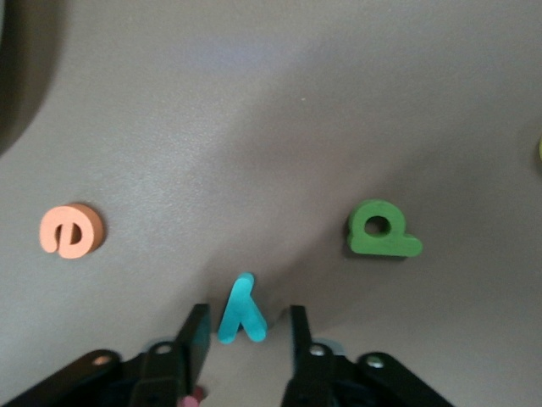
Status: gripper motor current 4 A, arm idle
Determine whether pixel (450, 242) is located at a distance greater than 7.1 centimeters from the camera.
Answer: Yes.
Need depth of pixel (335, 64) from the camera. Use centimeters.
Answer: 14.4
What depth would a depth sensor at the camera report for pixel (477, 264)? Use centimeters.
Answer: 15.5
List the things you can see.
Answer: Orange letter, blue letter, green letter, black gripper, grey surface, yellowish item at the right edge
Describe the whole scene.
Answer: A black two-fingered gripper reaches in from the bottom of the view over a plain grey surface. An orange letter lies to the left, a blue one sits near the gripper's fingers, and a green one lies to the right. Soft shadows fall across the surface, and a bit of something yellowish shows at the right edge.
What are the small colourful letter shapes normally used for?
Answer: Learning letters and spelling
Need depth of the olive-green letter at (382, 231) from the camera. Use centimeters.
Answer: 15.3
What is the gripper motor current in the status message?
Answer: The gripper motor current is 4 A.
